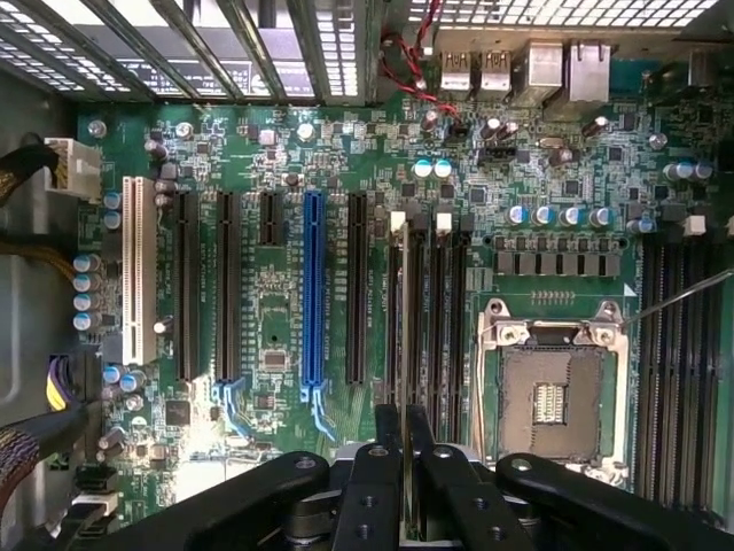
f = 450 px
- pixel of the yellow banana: Not in frame
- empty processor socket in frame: True
